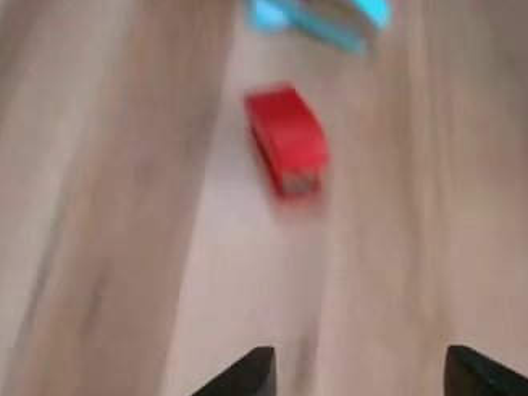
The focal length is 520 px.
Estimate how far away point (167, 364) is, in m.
0.15
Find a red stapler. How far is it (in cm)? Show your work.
Pixel: (283, 139)
Opposite edges: (272, 86), (308, 194)
Apparent size = √((308 − 272)² + (194 − 86)²) = 114 px
True size ≈ 3.7 cm
Distance = focal length × true size / apparent size = 520 × 3.7 / 114 = 16.9 cm
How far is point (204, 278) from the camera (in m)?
0.17
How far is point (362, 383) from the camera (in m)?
0.16
